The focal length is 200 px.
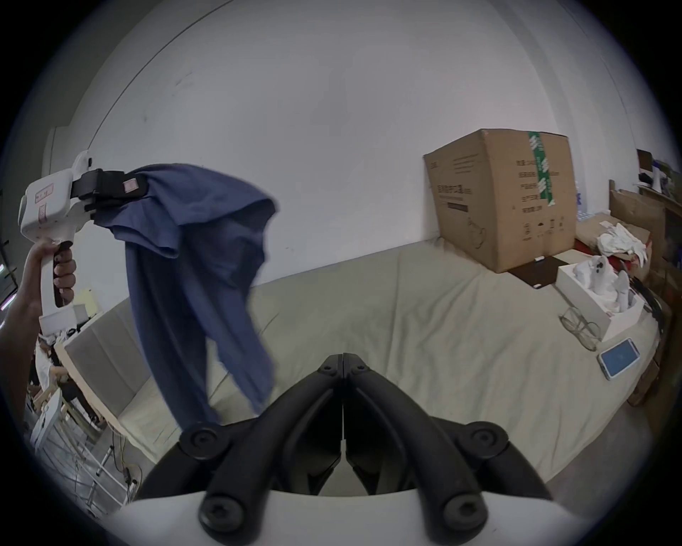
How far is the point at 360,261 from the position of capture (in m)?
1.126

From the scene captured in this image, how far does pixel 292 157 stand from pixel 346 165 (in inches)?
12.57

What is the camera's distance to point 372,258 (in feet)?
3.617

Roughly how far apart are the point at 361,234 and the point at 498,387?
103.0cm

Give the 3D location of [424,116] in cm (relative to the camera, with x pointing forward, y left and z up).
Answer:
(86.5, -47.9, 89.9)

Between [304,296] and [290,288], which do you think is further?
[290,288]

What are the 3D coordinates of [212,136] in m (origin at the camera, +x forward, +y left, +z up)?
(0.958, 0.858, 0.914)

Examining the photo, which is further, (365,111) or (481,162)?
(365,111)

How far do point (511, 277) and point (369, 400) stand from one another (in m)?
0.732

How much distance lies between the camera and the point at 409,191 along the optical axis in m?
1.056

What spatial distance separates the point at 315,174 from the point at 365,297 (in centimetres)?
76.2

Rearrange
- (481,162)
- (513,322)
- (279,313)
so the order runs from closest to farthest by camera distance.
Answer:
1. (513,322)
2. (481,162)
3. (279,313)

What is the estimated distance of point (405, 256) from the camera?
990mm

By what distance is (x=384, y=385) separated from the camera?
0.247 feet

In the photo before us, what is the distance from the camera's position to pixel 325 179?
1.063m

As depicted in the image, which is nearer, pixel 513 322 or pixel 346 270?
pixel 513 322

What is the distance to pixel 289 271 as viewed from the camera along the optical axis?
4.220 ft

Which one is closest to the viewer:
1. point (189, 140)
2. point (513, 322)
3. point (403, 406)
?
point (403, 406)

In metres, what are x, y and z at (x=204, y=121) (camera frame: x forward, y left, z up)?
(0.909, 0.944, 1.047)

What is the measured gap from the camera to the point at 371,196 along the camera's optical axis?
1.085 metres

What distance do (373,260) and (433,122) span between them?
901mm

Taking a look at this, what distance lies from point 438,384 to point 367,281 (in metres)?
0.564

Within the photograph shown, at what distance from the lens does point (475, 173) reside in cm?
55.7
